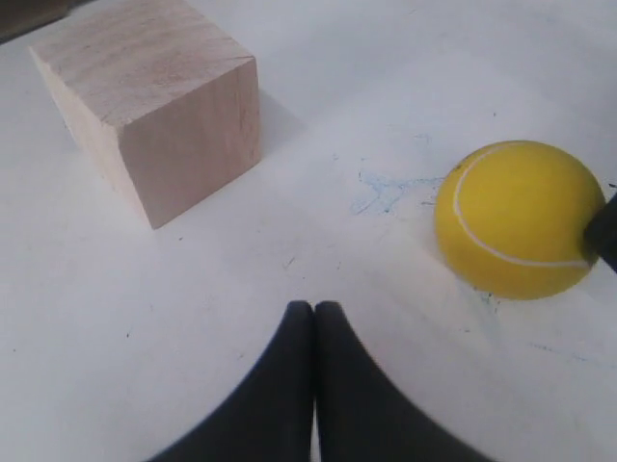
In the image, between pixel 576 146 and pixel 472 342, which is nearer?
pixel 472 342

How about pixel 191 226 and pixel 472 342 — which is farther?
pixel 191 226

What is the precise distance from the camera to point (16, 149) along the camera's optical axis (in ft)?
0.727

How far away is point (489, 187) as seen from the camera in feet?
0.512

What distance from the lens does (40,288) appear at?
0.182m

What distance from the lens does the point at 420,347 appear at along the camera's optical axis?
6.93 inches

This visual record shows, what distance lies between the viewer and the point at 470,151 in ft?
0.775

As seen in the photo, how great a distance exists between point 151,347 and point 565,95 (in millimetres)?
246

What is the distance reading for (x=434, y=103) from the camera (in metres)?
0.256

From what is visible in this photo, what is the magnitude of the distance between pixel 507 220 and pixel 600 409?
0.078 metres

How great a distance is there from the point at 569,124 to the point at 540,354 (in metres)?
0.133

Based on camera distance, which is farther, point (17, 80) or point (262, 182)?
point (17, 80)

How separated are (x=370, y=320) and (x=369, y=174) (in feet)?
0.239

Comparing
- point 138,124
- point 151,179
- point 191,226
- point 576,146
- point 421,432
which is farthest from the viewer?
point 576,146

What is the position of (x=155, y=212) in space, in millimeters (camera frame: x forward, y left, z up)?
(192, 61, -1)

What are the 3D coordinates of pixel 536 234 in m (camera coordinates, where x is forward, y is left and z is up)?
(0.148, -0.071, -0.008)

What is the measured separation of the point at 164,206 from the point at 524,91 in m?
0.203

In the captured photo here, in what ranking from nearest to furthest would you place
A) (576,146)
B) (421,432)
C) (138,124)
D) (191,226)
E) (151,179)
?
1. (421,432)
2. (138,124)
3. (151,179)
4. (191,226)
5. (576,146)

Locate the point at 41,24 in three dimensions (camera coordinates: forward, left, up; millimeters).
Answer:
(275, 152, 106)

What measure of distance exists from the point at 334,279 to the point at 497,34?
0.203 metres

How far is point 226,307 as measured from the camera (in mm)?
182

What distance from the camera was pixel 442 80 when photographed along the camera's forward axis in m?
0.268

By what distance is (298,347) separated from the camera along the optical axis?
0.299ft
